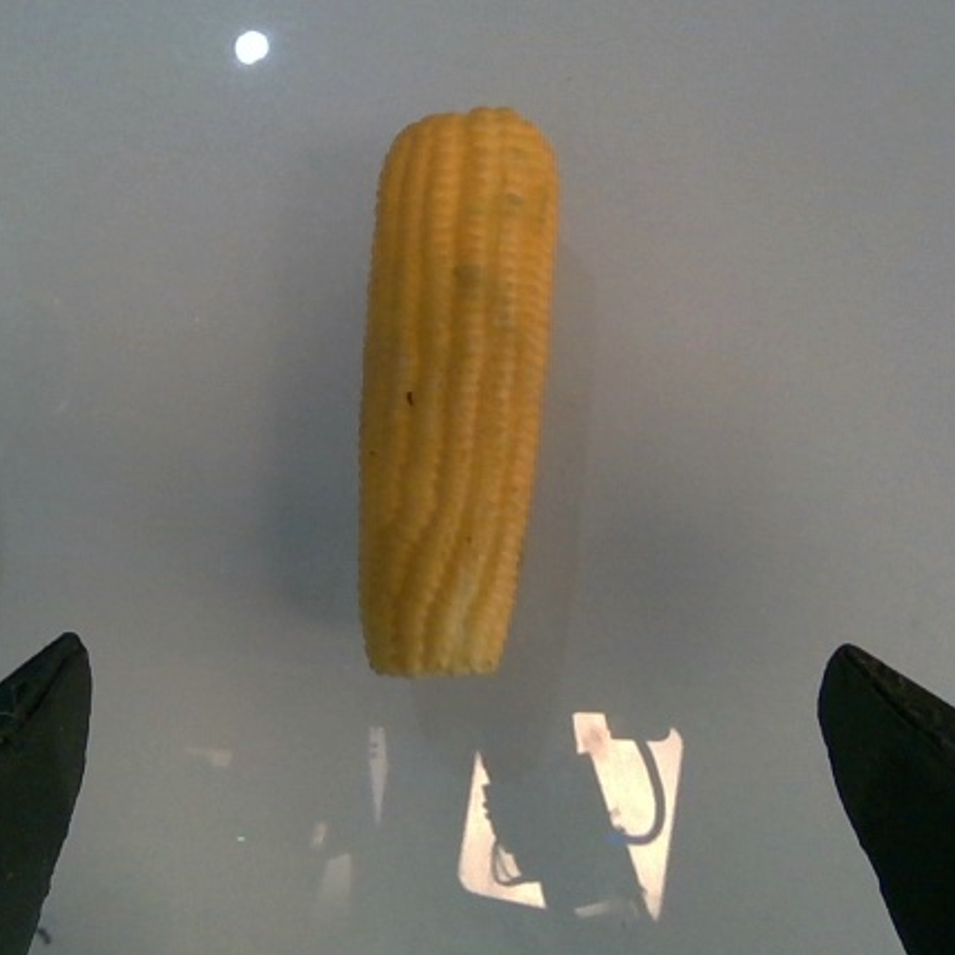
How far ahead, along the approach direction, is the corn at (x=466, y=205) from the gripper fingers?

To be level with the corn at (x=466, y=205), the gripper must still advance 14.2 centimeters.

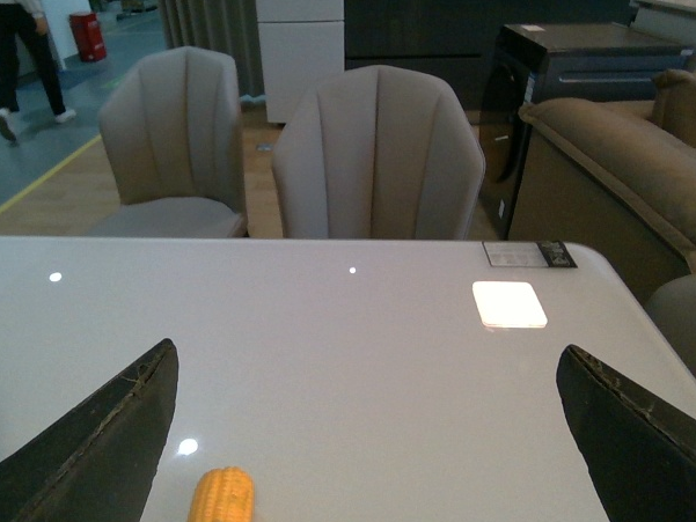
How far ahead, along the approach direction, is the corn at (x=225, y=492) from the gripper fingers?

To be level with the corn at (x=225, y=492), the gripper must still advance 14.3 centimeters.

